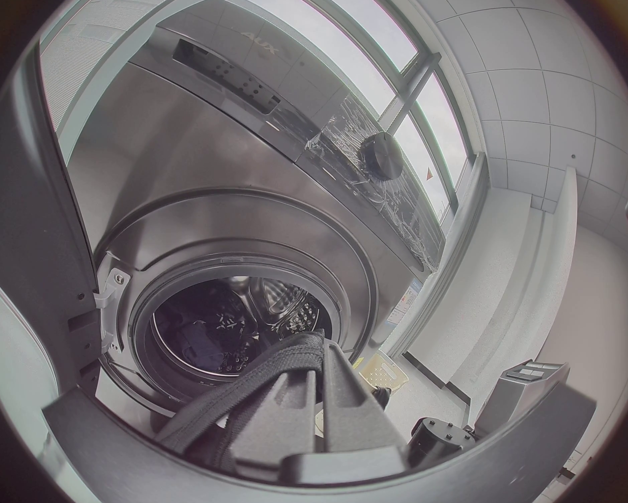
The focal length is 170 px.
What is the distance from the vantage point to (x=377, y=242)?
23.9 centimetres

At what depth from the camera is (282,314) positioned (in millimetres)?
600

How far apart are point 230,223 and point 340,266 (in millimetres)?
150

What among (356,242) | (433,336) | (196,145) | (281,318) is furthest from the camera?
(433,336)

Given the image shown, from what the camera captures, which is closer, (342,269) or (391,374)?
(342,269)

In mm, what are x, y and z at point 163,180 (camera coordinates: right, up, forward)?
(-133, 63, 117)

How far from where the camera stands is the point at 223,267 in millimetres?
165

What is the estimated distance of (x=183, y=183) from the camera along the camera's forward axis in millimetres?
126

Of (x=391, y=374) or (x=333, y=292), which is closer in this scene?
(x=333, y=292)

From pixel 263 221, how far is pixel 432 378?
108.55 inches

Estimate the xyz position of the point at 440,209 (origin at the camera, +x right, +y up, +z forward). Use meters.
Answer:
(1.521, 0.503, 1.790)

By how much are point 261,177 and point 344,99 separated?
130 millimetres

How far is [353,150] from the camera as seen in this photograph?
0.564 ft

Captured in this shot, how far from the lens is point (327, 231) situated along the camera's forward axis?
0.693ft

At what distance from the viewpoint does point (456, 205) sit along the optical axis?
177.9 centimetres

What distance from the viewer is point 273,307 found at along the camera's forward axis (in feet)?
1.877

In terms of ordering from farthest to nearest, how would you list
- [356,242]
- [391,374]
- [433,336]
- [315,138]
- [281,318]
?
1. [433,336]
2. [391,374]
3. [281,318]
4. [356,242]
5. [315,138]

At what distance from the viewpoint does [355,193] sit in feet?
0.638

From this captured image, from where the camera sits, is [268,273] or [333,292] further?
[333,292]

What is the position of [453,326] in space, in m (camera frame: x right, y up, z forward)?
(1.780, -0.965, 1.745)

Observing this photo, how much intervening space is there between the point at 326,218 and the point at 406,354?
8.949ft

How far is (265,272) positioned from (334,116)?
182 mm

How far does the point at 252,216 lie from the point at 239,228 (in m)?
0.018
